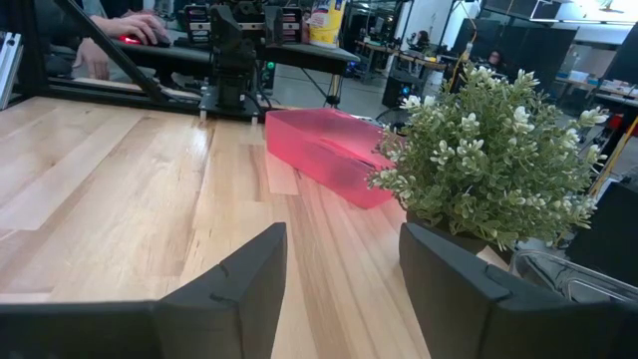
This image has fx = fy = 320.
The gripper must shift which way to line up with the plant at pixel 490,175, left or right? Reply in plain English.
Pretty sure it's right.
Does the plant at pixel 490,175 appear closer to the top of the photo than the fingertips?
Yes.
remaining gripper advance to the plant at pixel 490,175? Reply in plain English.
The plant at pixel 490,175 is 12.3 centimetres ahead.
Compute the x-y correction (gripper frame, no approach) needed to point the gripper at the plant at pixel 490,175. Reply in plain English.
It's 11.5 centimetres right and 2.1 centimetres down.
